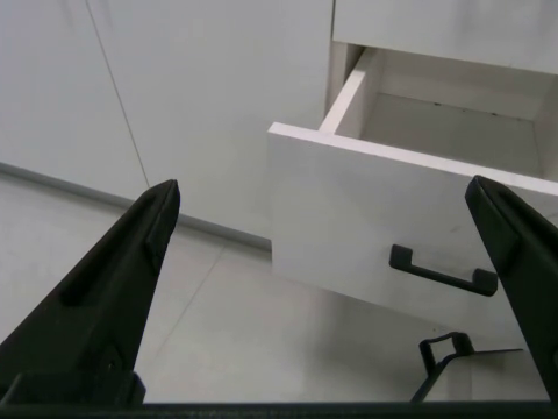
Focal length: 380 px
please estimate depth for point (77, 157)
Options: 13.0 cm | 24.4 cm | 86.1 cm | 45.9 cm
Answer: 86.1 cm
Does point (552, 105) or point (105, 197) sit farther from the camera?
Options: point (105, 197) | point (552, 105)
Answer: point (105, 197)
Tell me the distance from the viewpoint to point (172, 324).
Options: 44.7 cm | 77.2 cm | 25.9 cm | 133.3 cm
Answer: 77.2 cm
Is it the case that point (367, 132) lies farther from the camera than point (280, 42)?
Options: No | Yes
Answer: Yes
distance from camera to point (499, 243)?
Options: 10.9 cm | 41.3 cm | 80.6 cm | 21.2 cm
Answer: 10.9 cm
